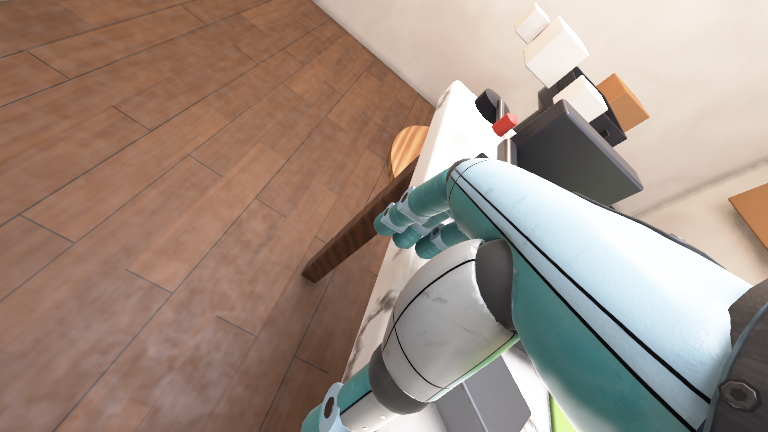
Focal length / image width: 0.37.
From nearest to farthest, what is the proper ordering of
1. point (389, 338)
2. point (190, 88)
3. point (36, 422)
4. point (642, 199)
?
point (389, 338), point (36, 422), point (190, 88), point (642, 199)

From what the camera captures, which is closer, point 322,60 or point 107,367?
point 107,367

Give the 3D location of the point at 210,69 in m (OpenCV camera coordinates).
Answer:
(-0.678, -0.572, 1.187)

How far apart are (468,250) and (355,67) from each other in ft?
6.350

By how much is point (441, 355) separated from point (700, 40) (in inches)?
91.69

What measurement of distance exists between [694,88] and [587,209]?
7.879 ft

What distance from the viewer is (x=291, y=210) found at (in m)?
1.089

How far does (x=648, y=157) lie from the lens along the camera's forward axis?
1985 mm

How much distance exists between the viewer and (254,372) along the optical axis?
2.606 feet

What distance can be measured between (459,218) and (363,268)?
1050mm

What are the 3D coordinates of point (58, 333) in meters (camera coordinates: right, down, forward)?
(-0.679, 0.245, 0.634)

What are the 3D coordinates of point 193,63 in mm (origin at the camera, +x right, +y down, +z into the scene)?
(-724, -580, 1155)

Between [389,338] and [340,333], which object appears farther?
[340,333]

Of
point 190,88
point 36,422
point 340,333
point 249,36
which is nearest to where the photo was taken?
point 36,422

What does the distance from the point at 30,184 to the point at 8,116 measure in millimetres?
204

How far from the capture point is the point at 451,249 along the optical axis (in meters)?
0.096

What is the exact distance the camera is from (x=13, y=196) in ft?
2.281

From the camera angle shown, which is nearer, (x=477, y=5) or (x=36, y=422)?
(x=36, y=422)

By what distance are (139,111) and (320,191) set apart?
24.30 inches

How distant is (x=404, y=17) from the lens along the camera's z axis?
71.44 inches

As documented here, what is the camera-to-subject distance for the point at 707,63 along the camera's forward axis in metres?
1.584

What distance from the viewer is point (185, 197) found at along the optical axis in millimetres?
906

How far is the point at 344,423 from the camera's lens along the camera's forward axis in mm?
122
